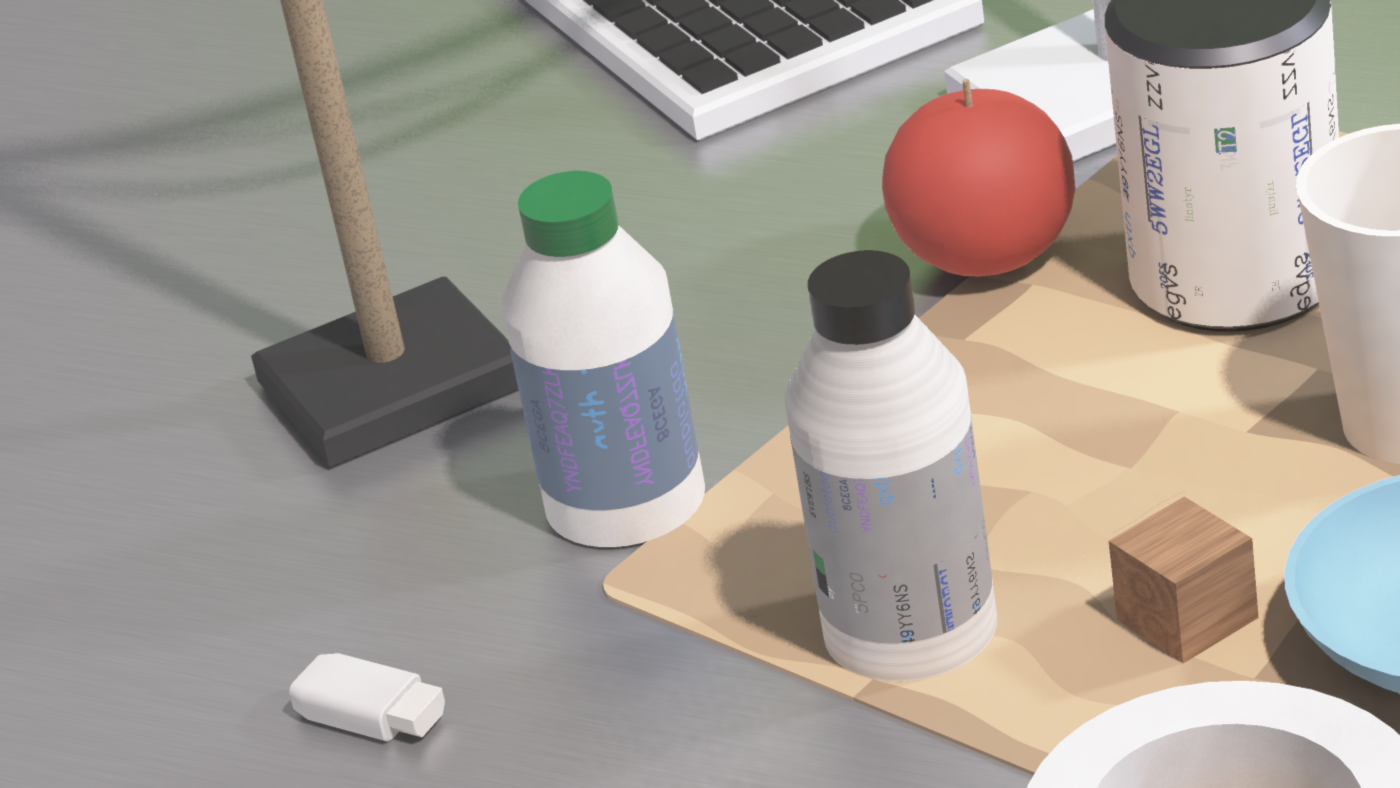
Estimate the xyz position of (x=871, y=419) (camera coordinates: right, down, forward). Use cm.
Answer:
(5.0, 0.7, 105.5)

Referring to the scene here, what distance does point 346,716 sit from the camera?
1.122m

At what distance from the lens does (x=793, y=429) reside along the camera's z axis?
107.4 cm

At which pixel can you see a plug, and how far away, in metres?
(366, 697), 1.121 metres

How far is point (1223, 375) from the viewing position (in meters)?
1.213

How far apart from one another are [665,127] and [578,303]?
0.917 feet

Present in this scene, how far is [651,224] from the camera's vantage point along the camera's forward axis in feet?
4.424

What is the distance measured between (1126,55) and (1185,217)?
5.9cm

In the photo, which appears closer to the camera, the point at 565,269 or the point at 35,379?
the point at 565,269

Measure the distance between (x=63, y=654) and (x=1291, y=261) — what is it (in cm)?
42.5

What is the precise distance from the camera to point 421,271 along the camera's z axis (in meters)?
1.345

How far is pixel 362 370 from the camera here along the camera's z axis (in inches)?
49.94

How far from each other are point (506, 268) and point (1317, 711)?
0.417 metres

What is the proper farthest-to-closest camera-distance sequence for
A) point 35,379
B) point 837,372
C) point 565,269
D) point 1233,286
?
point 35,379 > point 1233,286 > point 565,269 > point 837,372

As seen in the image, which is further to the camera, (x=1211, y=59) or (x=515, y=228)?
(x=515, y=228)

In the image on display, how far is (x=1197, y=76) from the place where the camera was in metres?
1.173

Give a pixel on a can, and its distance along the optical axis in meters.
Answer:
(1219,152), 1.188 meters

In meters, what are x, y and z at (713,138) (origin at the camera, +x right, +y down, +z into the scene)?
(0.005, -0.098, 1.393)

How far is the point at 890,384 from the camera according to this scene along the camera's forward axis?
1054 mm
